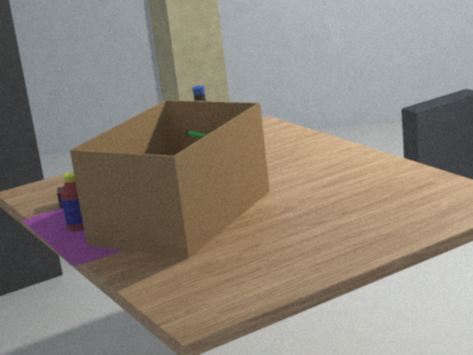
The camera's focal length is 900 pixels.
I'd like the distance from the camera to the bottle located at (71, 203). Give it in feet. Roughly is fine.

7 feet.

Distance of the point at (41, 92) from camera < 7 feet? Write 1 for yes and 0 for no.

0

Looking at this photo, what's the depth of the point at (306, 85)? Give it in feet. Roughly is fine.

15 feet.

